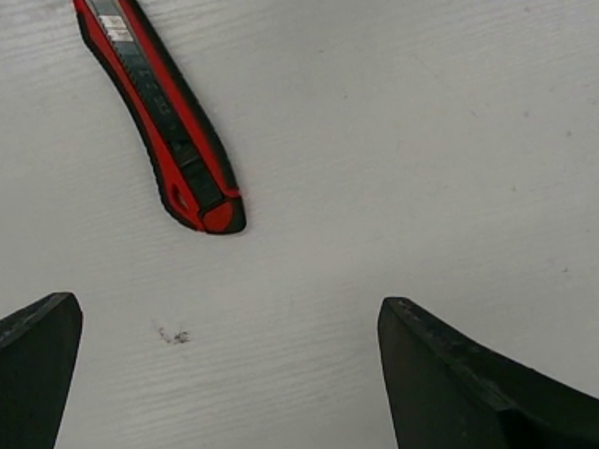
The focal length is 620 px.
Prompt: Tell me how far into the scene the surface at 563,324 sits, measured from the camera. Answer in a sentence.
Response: In camera coordinates, the surface at 563,324 has a depth of 34.7 cm.

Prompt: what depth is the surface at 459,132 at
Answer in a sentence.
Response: The distance between the lens and the surface at 459,132 is 32.7 cm.

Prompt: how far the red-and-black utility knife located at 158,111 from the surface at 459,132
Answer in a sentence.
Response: The Euclidean distance from the red-and-black utility knife located at 158,111 to the surface at 459,132 measures 15.3 cm.

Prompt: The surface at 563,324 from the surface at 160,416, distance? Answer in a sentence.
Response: The segment joining the surface at 563,324 and the surface at 160,416 has a length of 22.9 cm.

